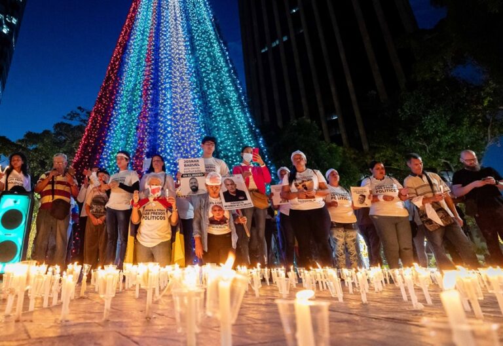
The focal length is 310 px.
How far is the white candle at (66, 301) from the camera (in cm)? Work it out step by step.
Edge pixels: (68, 274), (65, 321)
True size ≈ 32.9 cm
Size in the image = sqrt((68 - 65)^2 + (321 - 274)^2) = 47 px
Distance = focal length * true size / size in the image = 310 * 32.9 / 47 = 217.0 cm
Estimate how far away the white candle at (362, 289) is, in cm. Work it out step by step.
Edge pixels: (360, 271), (366, 303)
True size ≈ 32.0 cm
Size in the image = sqrt((366 - 360)^2 + (303 - 271)^2) = 33 px
Distance = focal length * true size / size in the image = 310 * 32.0 / 33 = 300.6 cm
